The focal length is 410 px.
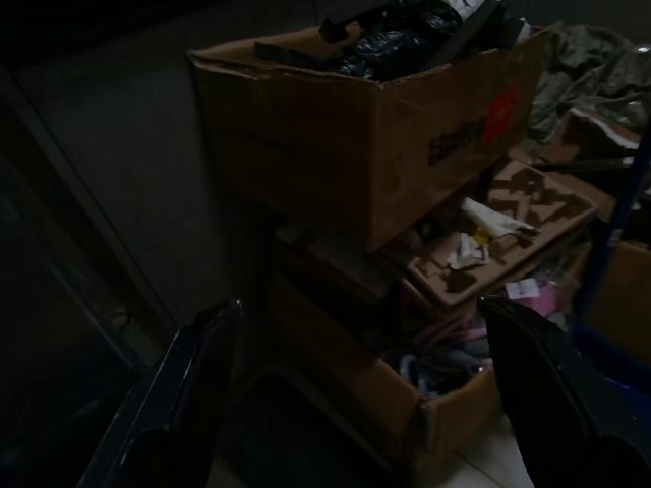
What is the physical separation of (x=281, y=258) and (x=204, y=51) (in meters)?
0.425

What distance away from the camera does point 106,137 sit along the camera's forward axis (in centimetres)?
51.1

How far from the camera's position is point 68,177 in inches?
19.54

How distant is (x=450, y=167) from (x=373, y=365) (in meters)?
0.348

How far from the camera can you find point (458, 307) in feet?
2.078

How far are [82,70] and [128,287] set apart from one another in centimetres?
32.4

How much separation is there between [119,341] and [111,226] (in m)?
0.218

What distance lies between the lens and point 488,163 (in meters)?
0.665

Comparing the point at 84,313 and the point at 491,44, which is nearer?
the point at 491,44

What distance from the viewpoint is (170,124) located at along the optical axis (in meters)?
0.571

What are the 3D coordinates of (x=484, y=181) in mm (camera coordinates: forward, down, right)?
(782, -110, 302)

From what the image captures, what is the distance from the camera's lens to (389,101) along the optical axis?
39.1 centimetres

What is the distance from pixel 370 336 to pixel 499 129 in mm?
396

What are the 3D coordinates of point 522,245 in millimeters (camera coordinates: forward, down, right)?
(691, 11, 330)

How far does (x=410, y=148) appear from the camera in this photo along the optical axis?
458 millimetres

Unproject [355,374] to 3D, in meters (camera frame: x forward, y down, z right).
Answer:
(0.733, 0.241, 0.053)

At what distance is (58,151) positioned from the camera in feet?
1.556

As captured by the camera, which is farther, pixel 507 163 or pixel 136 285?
pixel 507 163

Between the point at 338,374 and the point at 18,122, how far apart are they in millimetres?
612

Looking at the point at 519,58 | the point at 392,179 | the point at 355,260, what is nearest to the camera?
the point at 392,179

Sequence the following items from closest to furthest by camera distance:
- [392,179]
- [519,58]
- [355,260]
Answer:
[392,179] → [519,58] → [355,260]

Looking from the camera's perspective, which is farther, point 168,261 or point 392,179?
point 168,261

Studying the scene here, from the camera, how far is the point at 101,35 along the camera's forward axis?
0.455 metres
